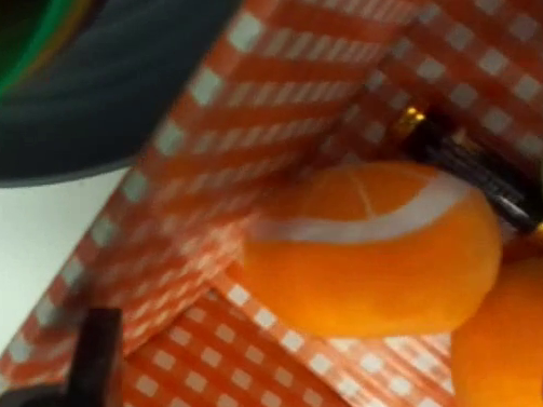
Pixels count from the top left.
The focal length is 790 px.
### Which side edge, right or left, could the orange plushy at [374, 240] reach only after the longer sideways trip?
left

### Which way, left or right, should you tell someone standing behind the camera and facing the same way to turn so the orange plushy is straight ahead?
right

